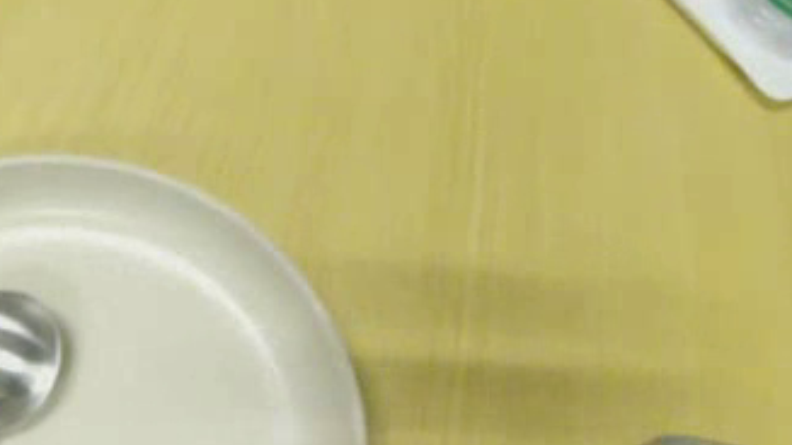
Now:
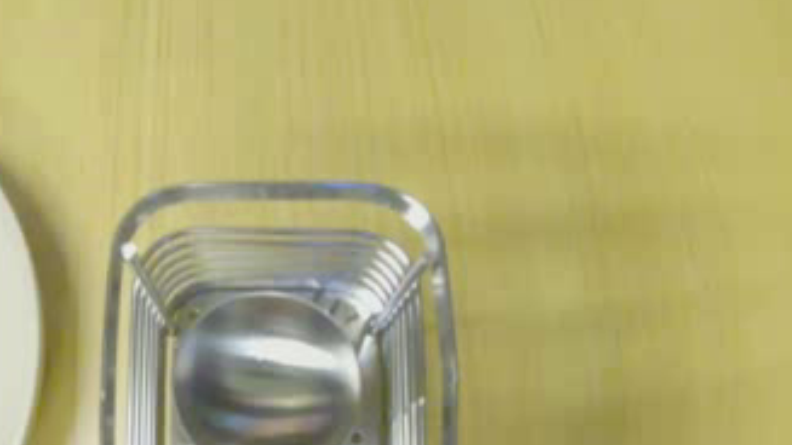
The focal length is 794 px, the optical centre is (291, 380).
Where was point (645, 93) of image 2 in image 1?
out of view
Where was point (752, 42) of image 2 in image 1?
out of view
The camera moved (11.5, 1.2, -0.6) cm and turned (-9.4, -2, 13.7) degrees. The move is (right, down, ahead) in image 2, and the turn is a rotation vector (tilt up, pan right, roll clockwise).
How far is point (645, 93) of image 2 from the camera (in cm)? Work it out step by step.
In image 1: out of view, so can't triangulate
Estimated depth ≈ 29.8 cm
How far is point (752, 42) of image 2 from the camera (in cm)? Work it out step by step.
In image 1: out of view, so can't triangulate
Estimated depth ≈ 30.9 cm
